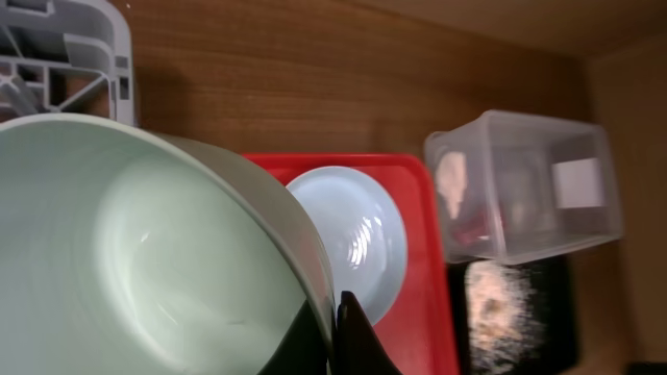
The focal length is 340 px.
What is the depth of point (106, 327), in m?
0.112
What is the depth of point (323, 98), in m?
0.405
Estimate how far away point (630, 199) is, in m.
0.736
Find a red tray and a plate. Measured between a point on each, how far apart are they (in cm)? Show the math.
Red tray: at (413, 329), depth ≈ 42.4 cm
Plate: at (348, 204), depth ≈ 39.4 cm
Offset in the image plane ≈ 17.9 cm
Depth offset = 42.4 − 39.4 = 3.0 cm
Distance = √(offset in the image plane² + depth offset²) = √(17.9² + 3.0²) = 18.1 cm
